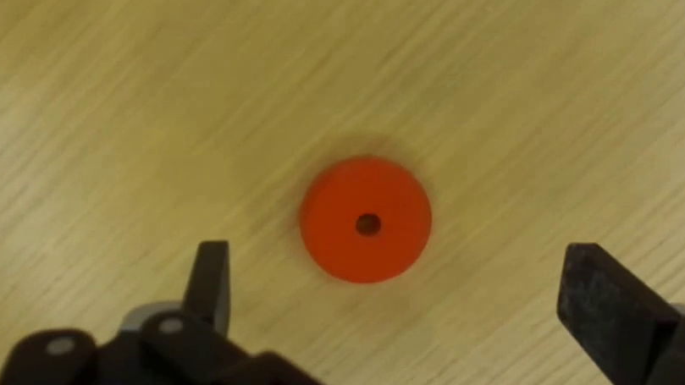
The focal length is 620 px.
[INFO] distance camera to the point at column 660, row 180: 7.6 inches
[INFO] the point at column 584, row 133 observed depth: 7.3 inches
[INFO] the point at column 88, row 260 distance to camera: 7.1 inches
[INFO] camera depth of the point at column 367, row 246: 7.0 inches
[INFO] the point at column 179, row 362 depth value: 4.0 inches
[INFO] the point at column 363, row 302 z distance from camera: 7.6 inches
